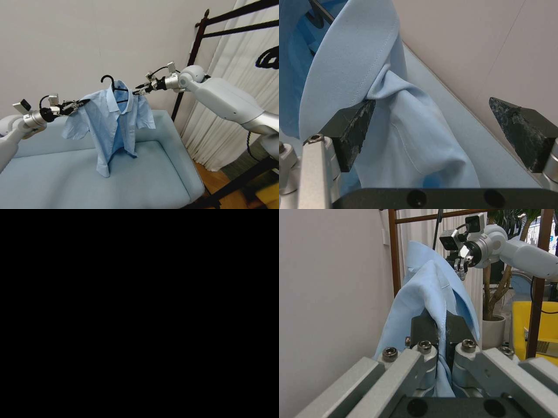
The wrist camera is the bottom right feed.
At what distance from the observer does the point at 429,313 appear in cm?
16.9
